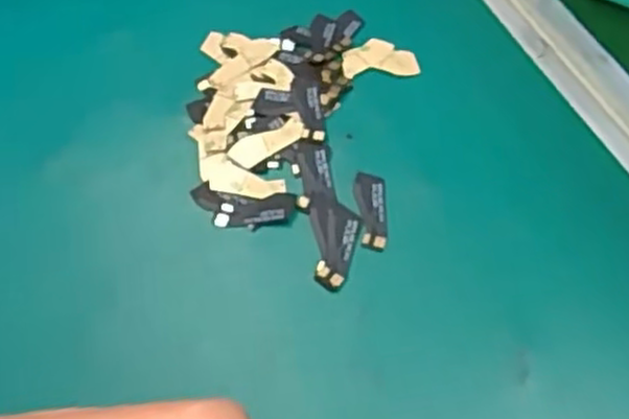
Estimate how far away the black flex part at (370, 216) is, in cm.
33.6
